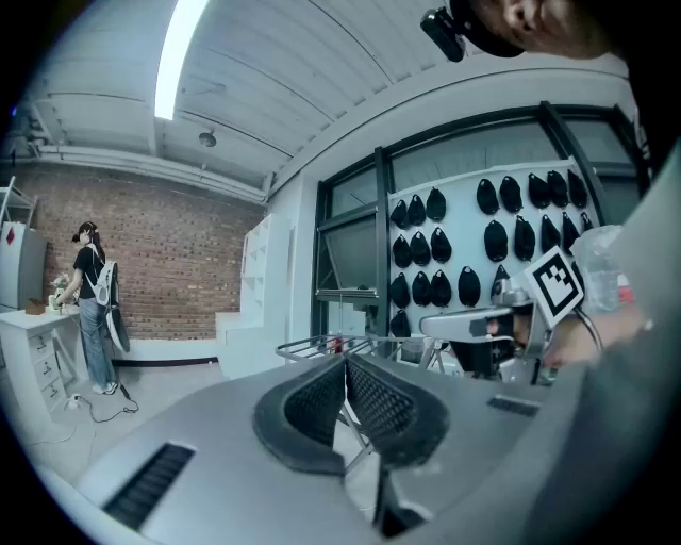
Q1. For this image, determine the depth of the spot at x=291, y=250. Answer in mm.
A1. 1766

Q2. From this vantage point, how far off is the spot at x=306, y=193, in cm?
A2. 187.4

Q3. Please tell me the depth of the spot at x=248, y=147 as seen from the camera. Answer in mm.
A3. 1581

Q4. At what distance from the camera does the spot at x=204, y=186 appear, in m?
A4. 1.725

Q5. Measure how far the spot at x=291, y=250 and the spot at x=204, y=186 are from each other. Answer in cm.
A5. 172.6

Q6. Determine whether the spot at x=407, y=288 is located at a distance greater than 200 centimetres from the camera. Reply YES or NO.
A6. NO.

